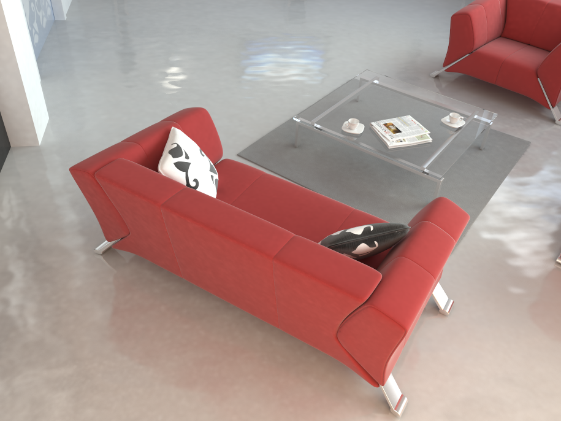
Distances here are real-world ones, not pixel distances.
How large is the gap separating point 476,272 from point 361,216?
85 cm

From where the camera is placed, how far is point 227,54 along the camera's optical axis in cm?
546

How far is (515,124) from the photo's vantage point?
15.3ft

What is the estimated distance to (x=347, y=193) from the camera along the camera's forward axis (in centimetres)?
377

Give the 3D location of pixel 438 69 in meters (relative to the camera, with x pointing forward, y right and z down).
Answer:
(5.45, 1.59, -1.42)

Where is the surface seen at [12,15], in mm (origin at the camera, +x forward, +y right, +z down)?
(3575, -1762, -1285)

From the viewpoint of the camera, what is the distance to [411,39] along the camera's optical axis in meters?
6.01

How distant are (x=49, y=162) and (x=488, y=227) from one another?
3.07 meters

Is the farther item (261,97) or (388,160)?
(261,97)

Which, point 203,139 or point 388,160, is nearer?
point 203,139

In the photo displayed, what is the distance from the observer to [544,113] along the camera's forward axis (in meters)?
4.84

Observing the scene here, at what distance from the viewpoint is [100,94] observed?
15.4 feet

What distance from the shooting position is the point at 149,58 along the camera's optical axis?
528 centimetres

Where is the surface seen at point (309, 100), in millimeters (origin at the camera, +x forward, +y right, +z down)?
(4792, 255, -966)

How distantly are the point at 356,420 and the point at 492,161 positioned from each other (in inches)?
99.3

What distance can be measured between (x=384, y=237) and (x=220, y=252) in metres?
0.73

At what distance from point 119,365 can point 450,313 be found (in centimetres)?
176

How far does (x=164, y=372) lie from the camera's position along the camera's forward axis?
261cm

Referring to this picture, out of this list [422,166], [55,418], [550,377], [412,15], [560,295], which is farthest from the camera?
[412,15]

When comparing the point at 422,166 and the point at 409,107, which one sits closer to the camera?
the point at 422,166

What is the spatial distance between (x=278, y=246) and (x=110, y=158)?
1029 millimetres

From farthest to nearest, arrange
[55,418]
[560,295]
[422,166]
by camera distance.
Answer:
1. [422,166]
2. [560,295]
3. [55,418]

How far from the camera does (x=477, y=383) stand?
8.71 feet
